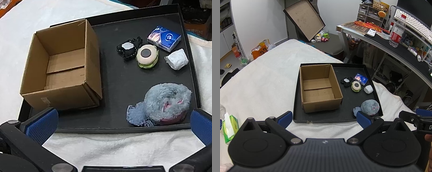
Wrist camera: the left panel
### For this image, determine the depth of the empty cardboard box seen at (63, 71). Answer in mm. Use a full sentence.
From the viewpoint of this photo, the empty cardboard box seen at (63, 71) is 541 mm away.

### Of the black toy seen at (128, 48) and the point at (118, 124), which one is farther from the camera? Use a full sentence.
Of the two, the point at (118, 124) and the black toy seen at (128, 48), the farther is the black toy seen at (128, 48).

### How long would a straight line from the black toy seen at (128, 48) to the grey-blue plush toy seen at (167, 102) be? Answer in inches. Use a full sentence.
The real-world distance between the black toy seen at (128, 48) and the grey-blue plush toy seen at (167, 102) is approximately 8 in.

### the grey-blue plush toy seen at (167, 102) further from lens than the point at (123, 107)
no

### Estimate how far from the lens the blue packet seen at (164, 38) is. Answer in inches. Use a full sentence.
The distance from the camera to the blue packet seen at (164, 38) is 19 in.

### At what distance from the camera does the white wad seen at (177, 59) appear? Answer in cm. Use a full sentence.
Measured from the camera, the white wad seen at (177, 59) is 43 cm away.

